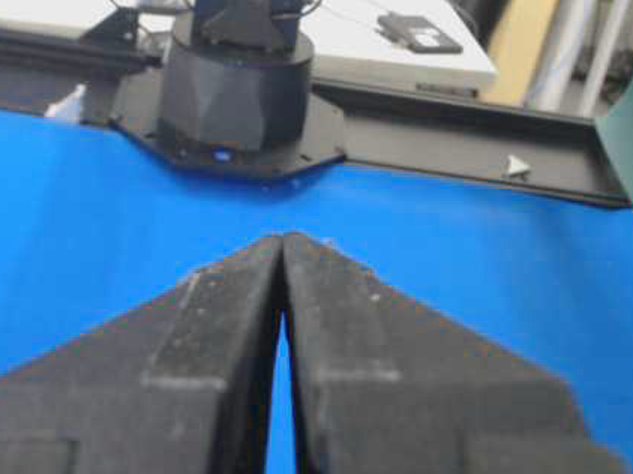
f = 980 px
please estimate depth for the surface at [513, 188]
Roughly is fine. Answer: Maybe 79 cm.
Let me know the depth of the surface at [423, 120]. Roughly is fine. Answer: Approximately 89 cm.
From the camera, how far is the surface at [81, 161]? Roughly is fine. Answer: 70 cm or so.
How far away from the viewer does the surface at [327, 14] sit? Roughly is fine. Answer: Its depth is about 115 cm.
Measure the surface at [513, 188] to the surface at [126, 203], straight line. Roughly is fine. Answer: Roughly 32 cm.
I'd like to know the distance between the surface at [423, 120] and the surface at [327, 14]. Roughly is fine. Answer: They're about 31 cm apart.
